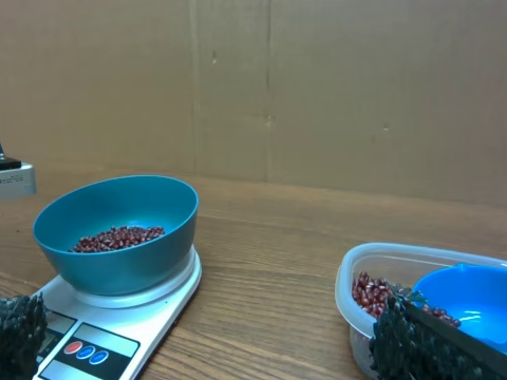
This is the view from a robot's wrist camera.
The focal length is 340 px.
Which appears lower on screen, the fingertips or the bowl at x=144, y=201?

the fingertips

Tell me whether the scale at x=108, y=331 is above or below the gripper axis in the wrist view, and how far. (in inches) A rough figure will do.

7 inches down

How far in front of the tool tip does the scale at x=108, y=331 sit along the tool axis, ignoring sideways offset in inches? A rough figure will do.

approx. 6 inches

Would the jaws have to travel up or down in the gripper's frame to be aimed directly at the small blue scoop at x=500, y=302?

down

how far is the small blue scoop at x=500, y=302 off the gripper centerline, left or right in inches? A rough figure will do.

9 inches to the right

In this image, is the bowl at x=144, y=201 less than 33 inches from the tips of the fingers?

yes

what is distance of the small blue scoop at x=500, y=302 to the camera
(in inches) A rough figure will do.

approx. 11 inches

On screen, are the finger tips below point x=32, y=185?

yes

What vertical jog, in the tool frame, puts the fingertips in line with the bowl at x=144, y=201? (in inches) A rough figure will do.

5 inches down

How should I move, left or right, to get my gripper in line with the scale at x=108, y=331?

left

